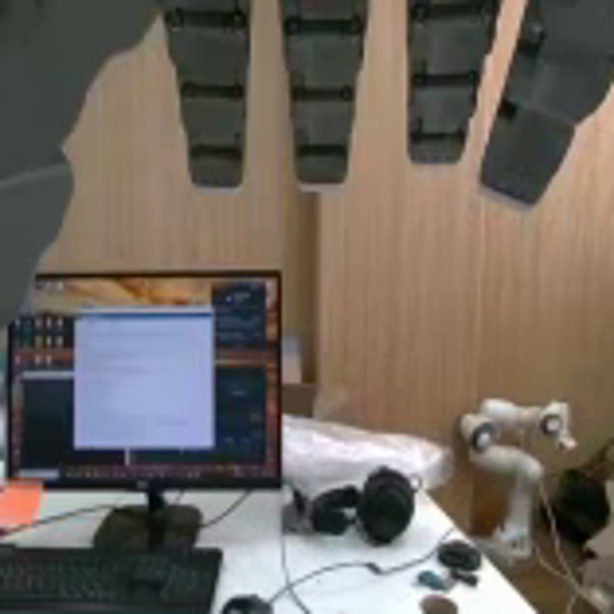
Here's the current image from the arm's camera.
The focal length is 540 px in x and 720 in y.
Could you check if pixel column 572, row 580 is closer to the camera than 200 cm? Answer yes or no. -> no
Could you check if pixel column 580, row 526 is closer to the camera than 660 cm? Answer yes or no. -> yes
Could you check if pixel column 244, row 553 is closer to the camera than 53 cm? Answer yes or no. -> no
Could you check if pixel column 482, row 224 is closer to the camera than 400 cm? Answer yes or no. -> yes
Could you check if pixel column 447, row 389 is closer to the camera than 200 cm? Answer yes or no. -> no
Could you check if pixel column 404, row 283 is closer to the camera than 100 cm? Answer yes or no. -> no
